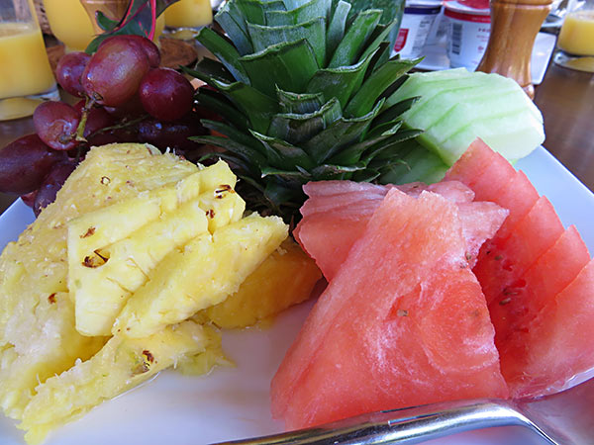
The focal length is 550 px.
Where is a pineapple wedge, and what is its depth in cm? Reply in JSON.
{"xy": [142, 240], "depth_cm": 18.7}
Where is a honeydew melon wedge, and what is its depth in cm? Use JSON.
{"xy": [469, 114], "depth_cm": 28.6}
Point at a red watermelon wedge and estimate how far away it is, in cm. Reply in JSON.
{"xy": [394, 323], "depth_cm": 18.6}
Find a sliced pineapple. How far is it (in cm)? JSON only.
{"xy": [201, 275], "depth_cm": 19.2}
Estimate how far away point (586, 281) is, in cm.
19.5
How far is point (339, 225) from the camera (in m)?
0.21
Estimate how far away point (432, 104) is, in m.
0.29
